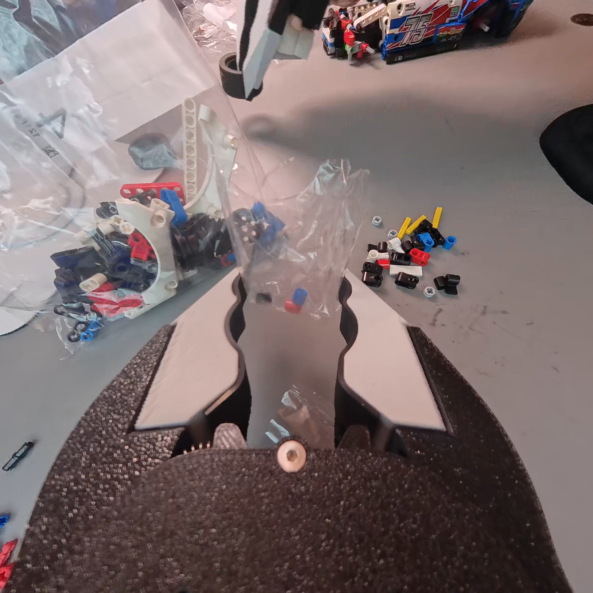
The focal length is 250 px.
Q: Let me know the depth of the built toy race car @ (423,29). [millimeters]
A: 308
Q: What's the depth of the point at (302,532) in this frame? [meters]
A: 0.042
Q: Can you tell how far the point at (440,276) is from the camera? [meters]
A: 0.184
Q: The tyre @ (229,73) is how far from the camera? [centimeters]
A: 24.4
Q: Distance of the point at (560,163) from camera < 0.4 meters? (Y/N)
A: Y.
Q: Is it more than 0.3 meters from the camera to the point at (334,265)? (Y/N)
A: N.
